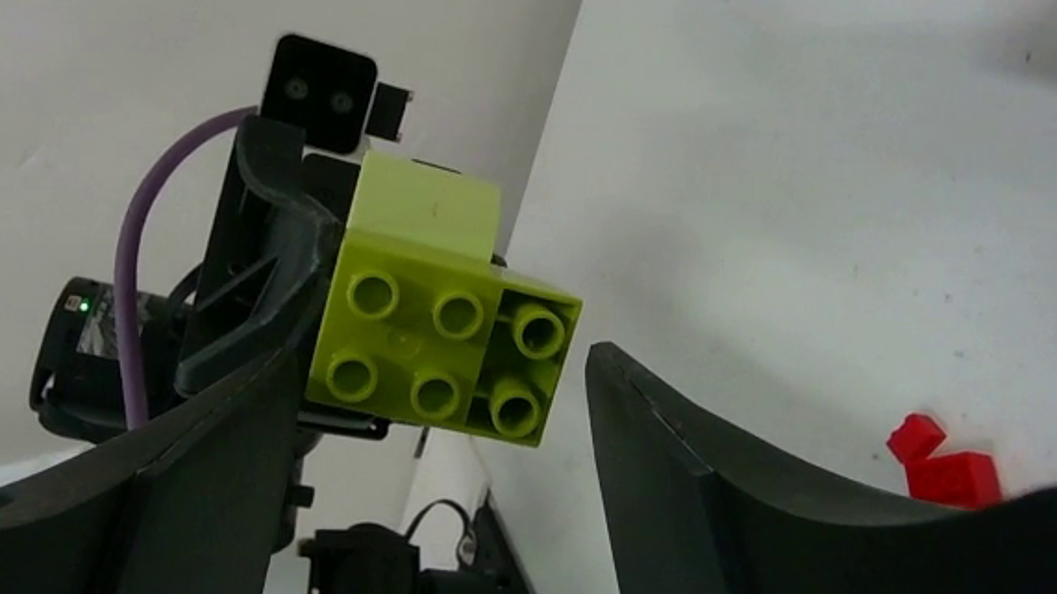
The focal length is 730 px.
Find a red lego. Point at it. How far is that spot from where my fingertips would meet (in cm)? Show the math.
Where the fingertips would meet: at (442, 359), depth ≈ 14.9 cm
Red lego: at (919, 435), depth ≈ 24.2 cm
Forward = object depth - fingertip depth = 24.2 - 14.9 = 9.3 cm
Right of the fingertips ≈ 15.6 cm
Down from the fingertips ≈ 3.8 cm
Total distance = √(forward² + right² + down²) = √(9.3² + 15.6² + 3.8²) = 18.6 cm
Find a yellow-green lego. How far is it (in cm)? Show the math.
Location: (437, 337)
Edge pixels: (326, 312), (560, 370)
Size in pixels = √((560 - 326)² + (370 - 312)²) = 241 px
Physical size ≈ 4.7 cm
Depth = focal length × physical size / size in pixels = 730 × 4.7 / 241 = 14.2 cm
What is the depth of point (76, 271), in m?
0.68
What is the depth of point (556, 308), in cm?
14.3
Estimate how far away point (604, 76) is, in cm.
57.5
